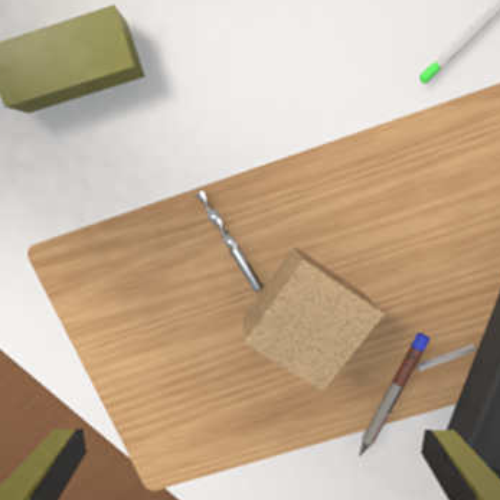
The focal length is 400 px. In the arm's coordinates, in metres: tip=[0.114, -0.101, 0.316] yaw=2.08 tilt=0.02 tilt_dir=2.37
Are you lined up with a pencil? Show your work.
Pencil: at (499, 5)
Going straight down, the gripper lands at: (247, 270)
Error right in the picture: about 0.176 m
Error up in the picture: about 0.187 m
Picture right, in the arm's axes = (cos(yaw), sin(yaw)) = (cos(2.08), sin(2.08)) = (-0.487, 0.873)
Picture up, in the arm's axes = (-sin(yaw), cos(yaw)) = (-0.873, -0.487)
Move = error right * picture right + error up * picture up = 0.176 * (-0.487, 0.873) + 0.187 * (-0.873, -0.487) = (-0.249, 0.063) m
New position = tip + move = (0.114, -0.101) + (-0.249, 0.063) = (-0.135, -0.038) m
Distance to move = sqrt((-0.249)^2 + 0.063^2) = 0.257 m
Lined up (within 0.02 m)? 0.257 >= 0.02, so no
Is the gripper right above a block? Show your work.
Block: at (64, 61)
Going straight down, the gripper lands at: (247, 270)
Error right in the picture: about -0.119 m
Error up in the picture: about 0.146 m
Picture right, in the arm's axes = (cos(yaw), sin(yaw)) = (cos(2.08), sin(2.08)) = (-0.487, 0.873)
Picture up, in the arm's axes = (-sin(yaw), cos(yaw)) = (-0.873, -0.487)
Move = error right * picture right + error up * picture up = -0.119 * (-0.487, 0.873) + 0.146 * (-0.873, -0.487) = (-0.070, -0.175) m
New position = tip + move = (0.114, -0.101) + (-0.070, -0.175) = (0.044, -0.276) m
Distance to move = sqrt((-0.070)^2 + (-0.175)^2) = 0.188 m
Lined up (within 0.02 m)? 0.188 >= 0.02, so no
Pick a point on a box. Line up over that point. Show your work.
Box: at (309, 319)
Going straight down, the gripper lands at: (247, 270)
Error right in the picture: about 0.044 m
Error up in the picture: about -0.026 m
Picture right, in the arm's axes = (cos(yaw), sin(yaw)) = (cos(2.08), sin(2.08)) = (-0.487, 0.873)
Picture up, in the arm's axes = (-sin(yaw), cos(yaw)) = (-0.873, -0.487)
Move = error right * picture right + error up * picture up = 0.044 * (-0.487, 0.873) + (-0.026) * (-0.873, -0.487) = (0.001, 0.051) m
New position = tip + move = (0.114, -0.101) + (0.001, 0.051) = (0.115, -0.050) m
Distance to move = sqrt(0.001^2 + 0.051^2) = 0.051 m
Lined up already (within 0.02 m)? 0.051 >= 0.02, so no
